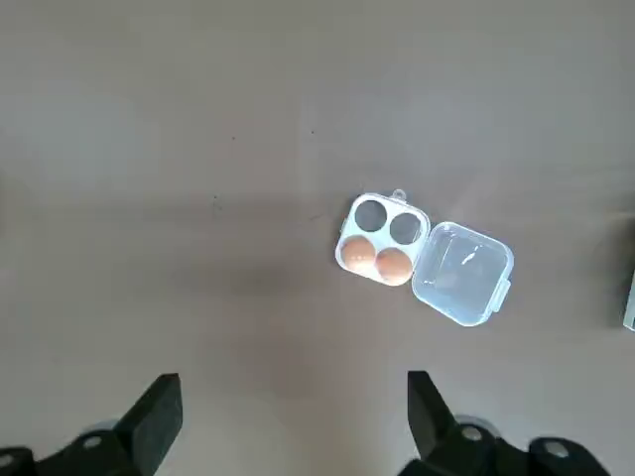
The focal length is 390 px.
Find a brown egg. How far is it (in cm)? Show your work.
Pixel: (393, 263)
Edge pixels: (382, 250), (405, 281)
Span in the image = sqrt((405 - 382)**2 + (281 - 250)**2) = 39 px
Physical span ~ 4.6 cm
Depth = focal length * physical span / span in the image = 390 * 4.6 / 39 = 46.0 cm
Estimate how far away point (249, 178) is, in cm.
51.1
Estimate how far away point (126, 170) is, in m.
0.52
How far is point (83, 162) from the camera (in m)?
0.52
